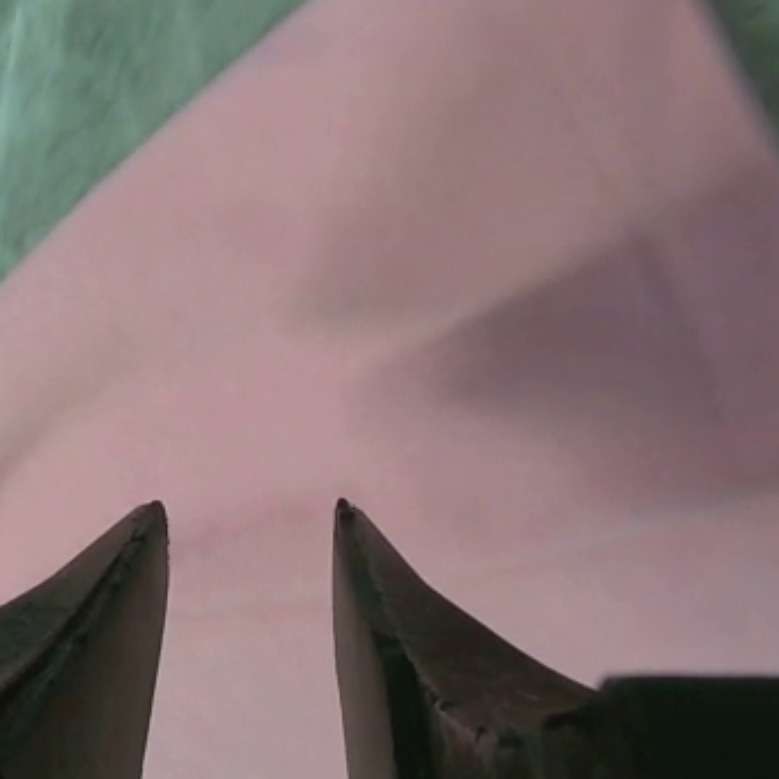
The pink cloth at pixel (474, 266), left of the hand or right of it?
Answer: right
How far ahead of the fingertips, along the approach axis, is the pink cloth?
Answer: ~4.3 centimeters
